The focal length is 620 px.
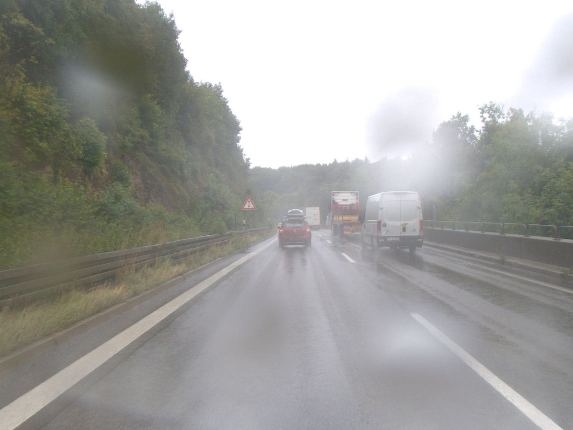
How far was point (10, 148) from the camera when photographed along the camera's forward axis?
20.2 meters

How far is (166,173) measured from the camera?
4467cm

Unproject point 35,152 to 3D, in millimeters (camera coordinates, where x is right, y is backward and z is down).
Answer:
(-8913, -22153, -2114)

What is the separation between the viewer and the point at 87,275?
10.6 meters

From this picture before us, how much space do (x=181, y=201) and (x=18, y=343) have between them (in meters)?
38.8

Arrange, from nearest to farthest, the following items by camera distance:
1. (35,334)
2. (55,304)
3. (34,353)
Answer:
1. (34,353)
2. (35,334)
3. (55,304)

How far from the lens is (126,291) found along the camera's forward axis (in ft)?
34.7

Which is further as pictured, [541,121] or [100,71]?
[100,71]

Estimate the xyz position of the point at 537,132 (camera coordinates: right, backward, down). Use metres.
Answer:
(12.81, -31.29, -4.02)

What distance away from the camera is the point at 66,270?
9.61 metres

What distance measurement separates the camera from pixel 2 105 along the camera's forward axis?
20474mm

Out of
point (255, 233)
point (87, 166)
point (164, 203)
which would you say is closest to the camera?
point (87, 166)

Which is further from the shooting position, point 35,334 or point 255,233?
point 255,233

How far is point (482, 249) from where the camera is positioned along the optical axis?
25.0 metres

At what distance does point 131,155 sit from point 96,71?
559 cm

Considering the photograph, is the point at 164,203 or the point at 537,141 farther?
the point at 164,203

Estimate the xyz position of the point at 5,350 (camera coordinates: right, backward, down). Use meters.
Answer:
(-2.81, -6.27, 1.29)

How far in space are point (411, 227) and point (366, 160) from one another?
58.5ft

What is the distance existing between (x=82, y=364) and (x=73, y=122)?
24900 mm

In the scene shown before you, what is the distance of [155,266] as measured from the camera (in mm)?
15081

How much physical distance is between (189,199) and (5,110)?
25.1 m

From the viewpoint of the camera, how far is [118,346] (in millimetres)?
7395

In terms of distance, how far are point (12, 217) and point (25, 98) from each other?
9.07m
